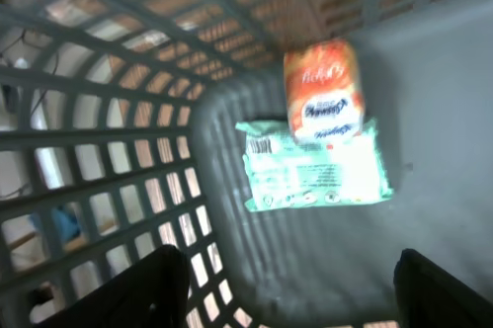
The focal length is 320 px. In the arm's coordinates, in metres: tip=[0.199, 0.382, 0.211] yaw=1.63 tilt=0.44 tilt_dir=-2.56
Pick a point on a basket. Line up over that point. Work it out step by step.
Basket: at (119, 84)
Going straight down, the gripper lands at: (335, 178)
Gap right in the image ≈ -0.132 m
Gap up in the image ≈ 0.067 m
Image right, in the arm's axes = (cos(yaw), sin(yaw)) = (cos(1.63), sin(1.63)) = (-0.059, 0.998)
Image up, in the arm's axes = (-sin(yaw), cos(yaw)) = (-0.998, -0.059)
Move = gap right × image right + gap up × image up = -0.132 × (-0.059, 0.998) + 0.067 × (-0.998, -0.059) = (-0.059, -0.136) m
New position = tip + move = (0.199, 0.382) + (-0.059, -0.136) = (0.140, 0.246) m
Distance to move = √((-0.059)² + (-0.136)²) = 0.148 m
Lined up before moving (within 0.02 m)? 0.148 ≥ 0.02, so no
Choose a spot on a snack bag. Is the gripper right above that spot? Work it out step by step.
Snack bag: at (324, 97)
Going straight down, the gripper lands at: (335, 178)
Gap right in the image ≈ -0.005 m
Gap up in the image ≈ 0.061 m
Image right, in the arm's axes = (cos(yaw), sin(yaw)) = (cos(1.63), sin(1.63)) = (-0.059, 0.998)
Image up, in the arm's axes = (-sin(yaw), cos(yaw)) = (-0.998, -0.059)
Move = gap right × image right + gap up × image up = -0.005 × (-0.059, 0.998) + 0.061 × (-0.998, -0.059) = (-0.061, -0.009) m
New position = tip + move = (0.199, 0.382) + (-0.061, -0.009) = (0.138, 0.373) m
Distance to move = √((-0.061)² + (-0.009)²) = 0.062 m
Lined up (within 0.02 m)? 0.062 ≥ 0.02, so no
